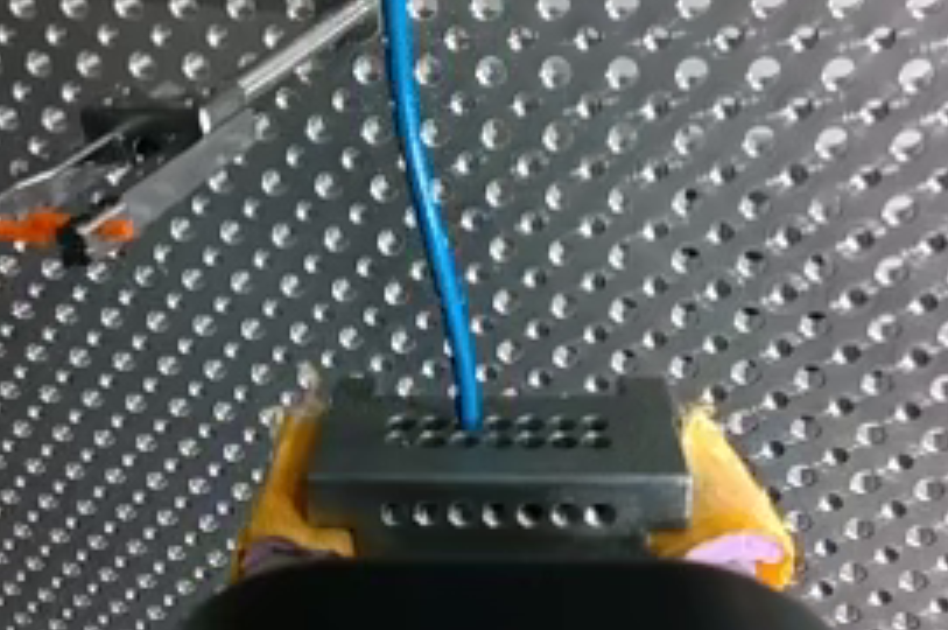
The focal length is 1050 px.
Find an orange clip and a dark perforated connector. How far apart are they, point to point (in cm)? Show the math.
Orange clip: at (29, 229), depth ≈ 18.7 cm
Dark perforated connector: at (498, 449), depth ≈ 11.6 cm
Difference in the image plane ≈ 8.7 cm
Depth difference = 18.7 − 11.6 = 7.1 cm
Total distance = √(difference in the image plane² + depth difference²) = √(8.7² + 7.1²) = 11.2 cm
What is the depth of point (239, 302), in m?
0.390
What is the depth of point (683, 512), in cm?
11.2
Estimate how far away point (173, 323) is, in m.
0.404
